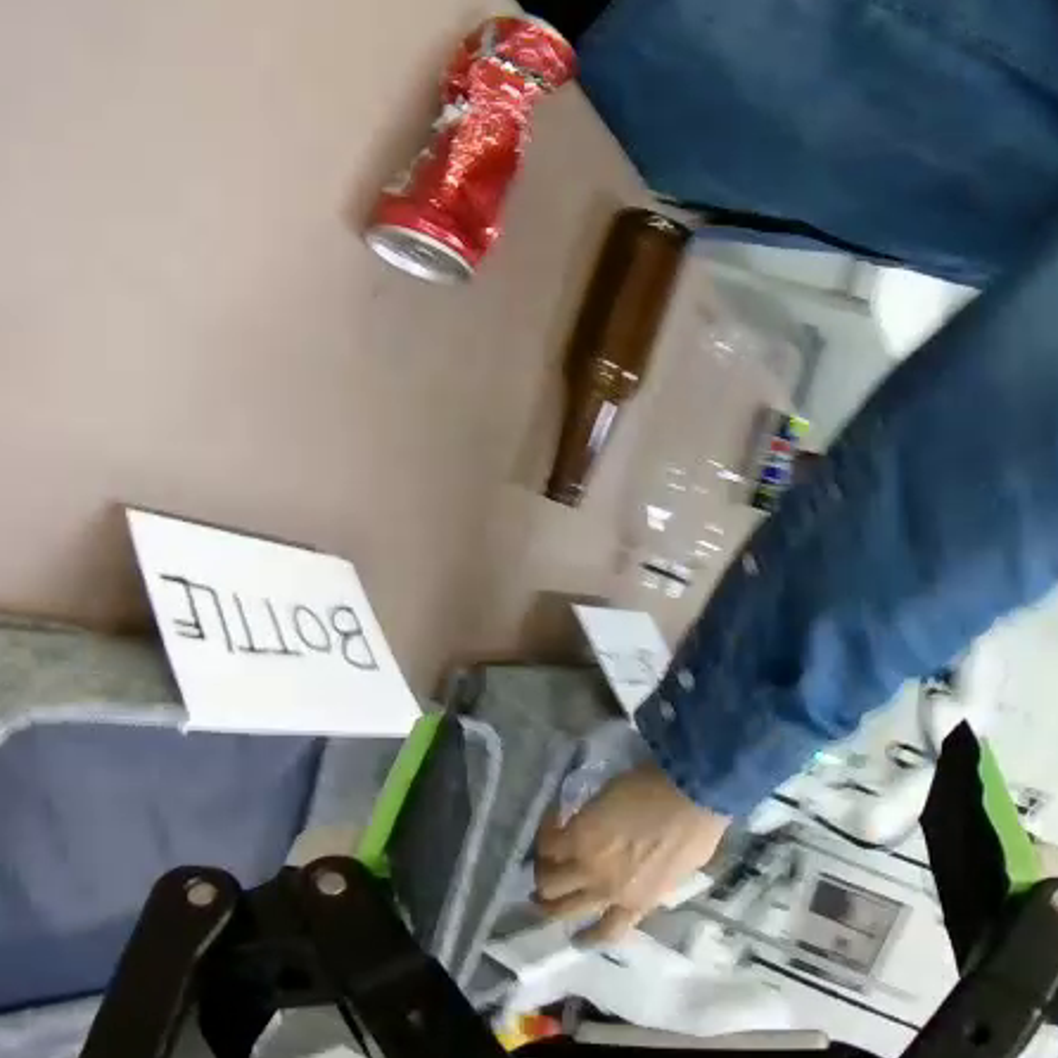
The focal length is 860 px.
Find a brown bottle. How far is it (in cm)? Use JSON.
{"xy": [613, 352], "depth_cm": 52.6}
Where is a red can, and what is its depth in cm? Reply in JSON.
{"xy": [451, 150], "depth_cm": 35.2}
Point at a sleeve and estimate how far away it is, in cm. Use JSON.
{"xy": [1018, 425], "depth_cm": 34.2}
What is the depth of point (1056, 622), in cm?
329.0
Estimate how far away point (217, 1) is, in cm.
25.5
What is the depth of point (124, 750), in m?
0.33
